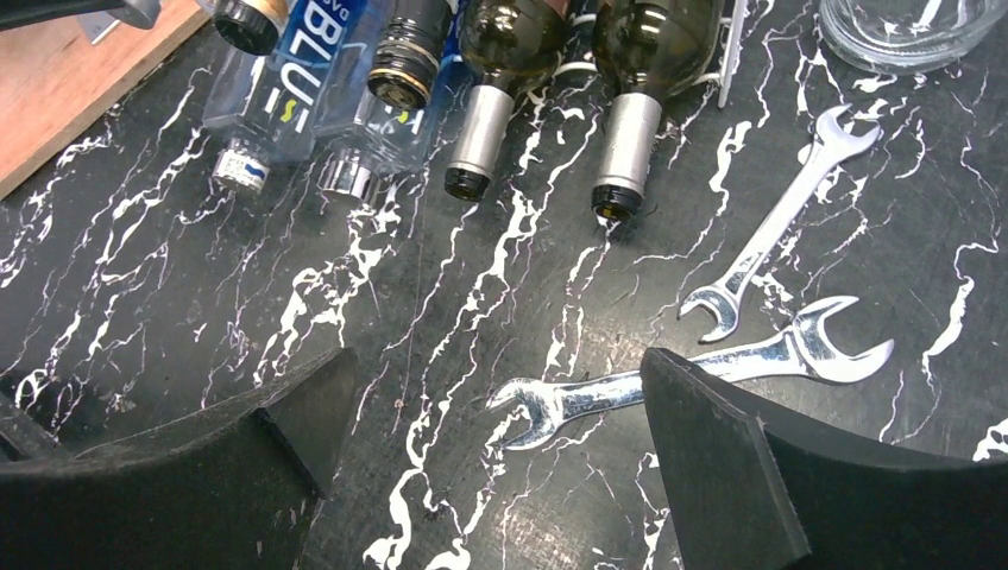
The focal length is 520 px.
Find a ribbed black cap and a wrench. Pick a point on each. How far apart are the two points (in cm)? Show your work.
Ribbed black cap: pixel (467, 183), depth ≈ 31.9 cm
Wrench: pixel (838, 145), depth ≈ 31.2 cm
Difference in the image plane ≈ 22.8 cm
Depth difference = 31.9 - 31.2 = 0.7 cm
Distance = sqrt(difference in the image plane^2 + depth difference^2) = sqrt(22.8^2 + 0.7^2) = 22.8 cm
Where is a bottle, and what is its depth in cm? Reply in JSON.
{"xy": [656, 35], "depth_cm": 29.3}
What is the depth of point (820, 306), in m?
0.29
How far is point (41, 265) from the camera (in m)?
0.47
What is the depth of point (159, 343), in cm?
40.8
